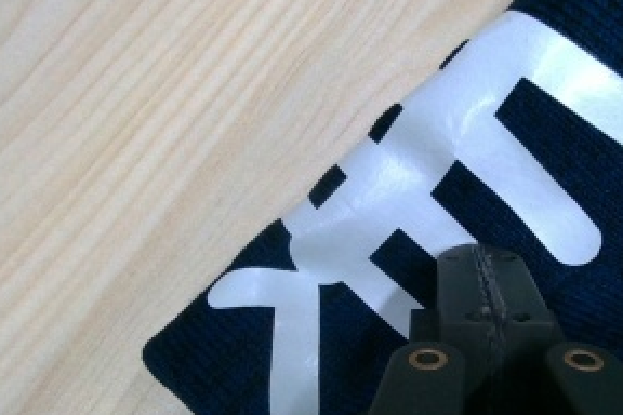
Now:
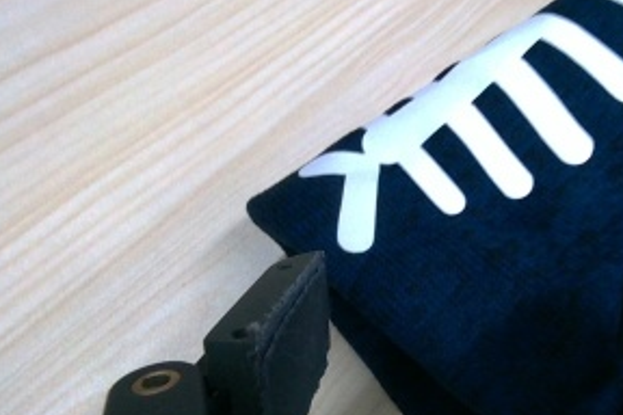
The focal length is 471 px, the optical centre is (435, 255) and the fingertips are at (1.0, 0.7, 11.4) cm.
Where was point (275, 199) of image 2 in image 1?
[178, 352]
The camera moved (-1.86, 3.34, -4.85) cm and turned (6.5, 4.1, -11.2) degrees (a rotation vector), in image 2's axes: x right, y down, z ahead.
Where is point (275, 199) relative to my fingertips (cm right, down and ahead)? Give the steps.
Match in image 1: (178, 352)
Lens distortion: small
With the camera's turn undone = (178, 352) rotated by (-6.5, -4.1, 11.2) degrees = (105, 355)
Disparity in x = 105 − 275 = -170 px
Pixels from centre = 105 − 435 = -330 px
Depth = (focal length × move right − pixels from centre × move ahead) ÷ disparity = (471 × (-1.86) − (-330) × (-4.85)) ÷ (-170) = (-876.06 − 1600.5) ÷ (-170) = -2476.56 ÷ (-170) = 14.6 cm
Right of the camera = (x − centre x) × depth ÷ focal length = (275 − 435) × 14.6 ÷ 471 = -5.0 cm
Down from the camera = (y − centre y) × depth ÷ focal length = (199 − 255) × 14.6 ÷ 471 = -1.7 cm
Offset = (right, down, depth) − fingertips = (-5.0, -1.7, 14.6) − (1.0, 0.7, 11.4) = (-6.0, -2.4, 3.2) cm
Is that point where the fingertips would close? no
